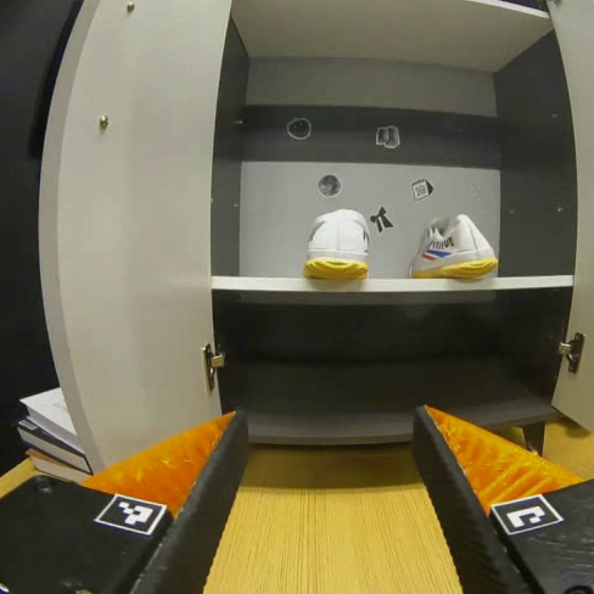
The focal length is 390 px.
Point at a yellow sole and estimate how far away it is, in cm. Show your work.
Position in the image: (321, 268)
Opposite edges: (303, 269), (368, 269)
Span in the image = 368 - 303 = 65 px
Actual span ~ 6.4 cm
Depth = focal length * actual span / span in the image = 390 * 6.4 / 65 = 38.4 cm
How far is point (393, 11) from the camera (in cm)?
46.5
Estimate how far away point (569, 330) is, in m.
0.423
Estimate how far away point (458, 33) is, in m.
0.512
